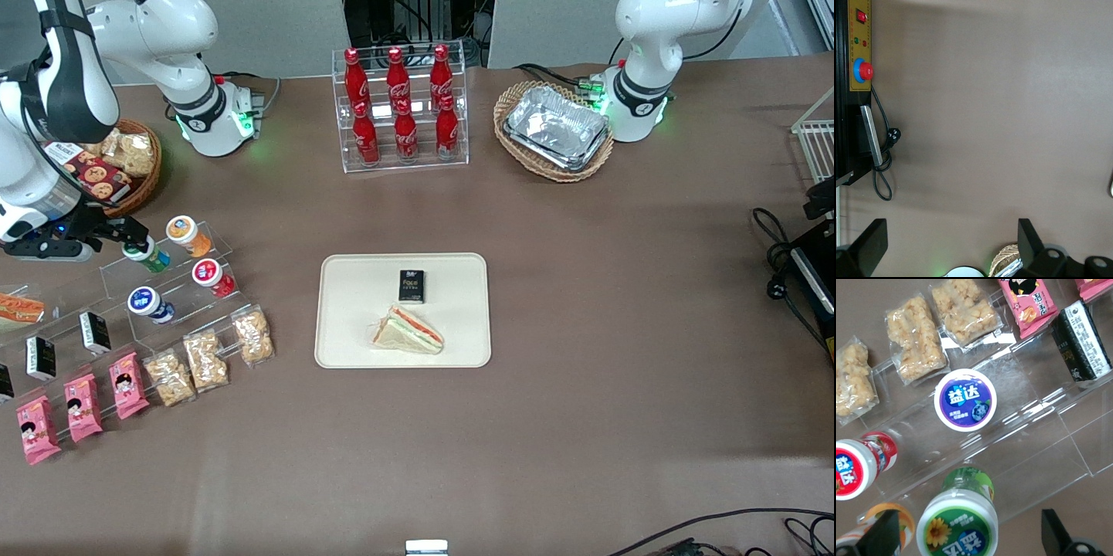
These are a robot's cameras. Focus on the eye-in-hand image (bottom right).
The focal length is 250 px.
Q: What's the depth of the green gum at [957, 530] in this frame? A rough figure will do.
A: 16 cm.
Q: In the gripper's camera frame: up or down to point at the green gum at [957, 530]?
A: Down.
